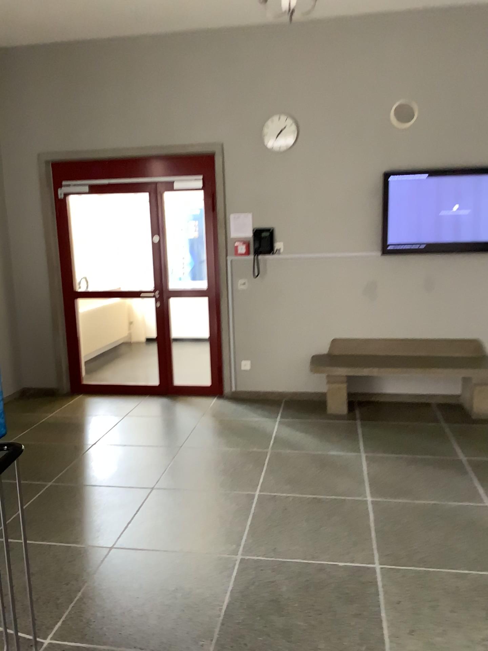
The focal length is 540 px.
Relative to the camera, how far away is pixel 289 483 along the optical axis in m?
3.54

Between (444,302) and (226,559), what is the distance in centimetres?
329

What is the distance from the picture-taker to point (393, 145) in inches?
194

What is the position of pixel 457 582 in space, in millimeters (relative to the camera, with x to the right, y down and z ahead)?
(988, 1215, 2492)

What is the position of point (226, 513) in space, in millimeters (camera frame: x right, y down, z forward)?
(-98, 1143, 3170)

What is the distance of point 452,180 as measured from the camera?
4742 millimetres

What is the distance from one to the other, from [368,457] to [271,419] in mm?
1127

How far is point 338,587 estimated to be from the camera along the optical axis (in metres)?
2.48

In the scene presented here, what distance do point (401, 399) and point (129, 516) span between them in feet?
9.15

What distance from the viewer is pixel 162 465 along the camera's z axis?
12.7ft

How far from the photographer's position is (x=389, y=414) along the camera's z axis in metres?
4.73

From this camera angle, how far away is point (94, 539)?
295 centimetres

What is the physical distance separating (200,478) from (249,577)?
113cm

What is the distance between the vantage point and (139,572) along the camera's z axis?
8.68 feet

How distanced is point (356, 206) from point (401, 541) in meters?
3.10

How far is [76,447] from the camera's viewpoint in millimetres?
4219

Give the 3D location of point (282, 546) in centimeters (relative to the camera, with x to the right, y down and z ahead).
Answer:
(20, 119, 281)

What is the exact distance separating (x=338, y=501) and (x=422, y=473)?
0.71 m
